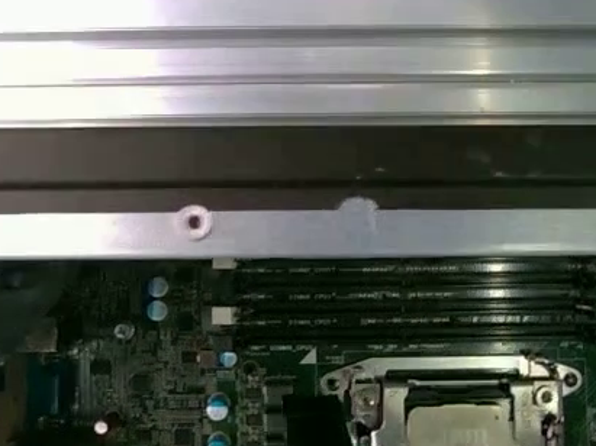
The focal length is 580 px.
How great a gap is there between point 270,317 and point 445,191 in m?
0.154

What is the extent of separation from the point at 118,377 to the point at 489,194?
0.607 feet

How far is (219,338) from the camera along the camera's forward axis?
0.216m

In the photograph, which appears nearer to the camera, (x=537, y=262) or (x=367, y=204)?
(x=367, y=204)

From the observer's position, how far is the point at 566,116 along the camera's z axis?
0.265 metres

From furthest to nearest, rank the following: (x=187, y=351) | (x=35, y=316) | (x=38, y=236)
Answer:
(x=187, y=351)
(x=35, y=316)
(x=38, y=236)

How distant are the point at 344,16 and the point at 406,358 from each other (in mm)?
151

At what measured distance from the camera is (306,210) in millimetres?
80

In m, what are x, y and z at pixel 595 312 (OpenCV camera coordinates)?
(0.113, 0.034, 0.224)

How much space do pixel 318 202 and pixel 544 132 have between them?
3.3 centimetres

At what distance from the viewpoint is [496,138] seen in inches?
3.17

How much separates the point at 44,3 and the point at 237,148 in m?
0.218

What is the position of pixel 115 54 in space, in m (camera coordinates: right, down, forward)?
(-0.082, -0.076, 0.252)

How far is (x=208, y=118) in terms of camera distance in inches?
10.06

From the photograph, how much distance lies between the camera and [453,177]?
81 millimetres

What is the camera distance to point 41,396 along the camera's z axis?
214 mm

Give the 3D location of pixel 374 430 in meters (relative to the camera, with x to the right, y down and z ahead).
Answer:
(0.029, 0.079, 0.224)

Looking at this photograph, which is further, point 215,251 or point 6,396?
point 6,396

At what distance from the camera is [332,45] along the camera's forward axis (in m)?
0.258

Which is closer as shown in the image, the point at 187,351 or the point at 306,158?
the point at 306,158

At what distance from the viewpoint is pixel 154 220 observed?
0.080 m

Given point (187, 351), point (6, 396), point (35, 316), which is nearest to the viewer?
point (35, 316)

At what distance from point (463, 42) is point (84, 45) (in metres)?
0.171
